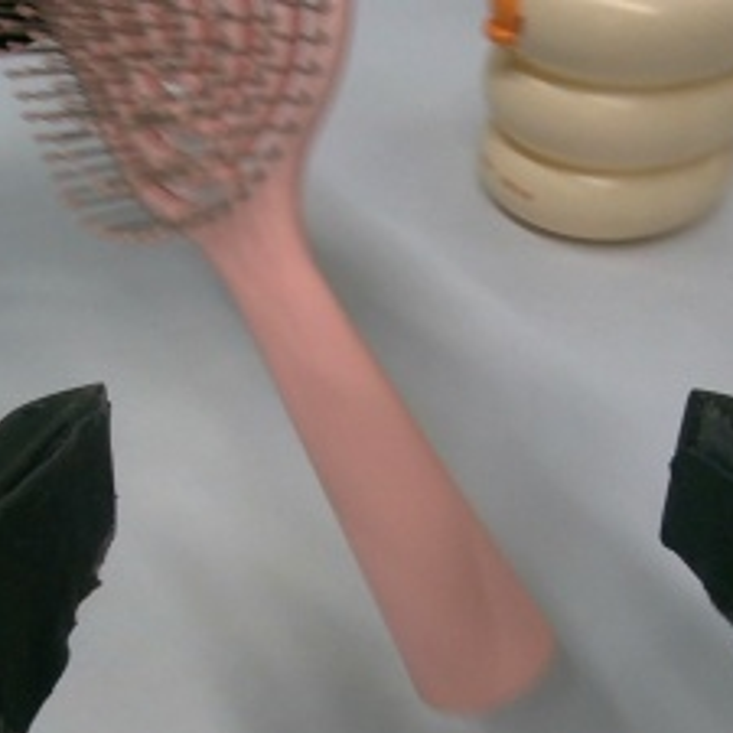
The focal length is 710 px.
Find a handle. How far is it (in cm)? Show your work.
Location: (363, 441)
Opposite edges: (251, 196), (505, 703)
Span in the image = √((505 − 251)² + (703 − 196)²) = 567 px
True span ≈ 11.4 cm
Distance = focal length × true span / span in the image = 710 × 11.4 / 567 = 14.3 cm
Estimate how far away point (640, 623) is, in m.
0.186
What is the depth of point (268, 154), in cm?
15.2
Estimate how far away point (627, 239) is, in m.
0.279
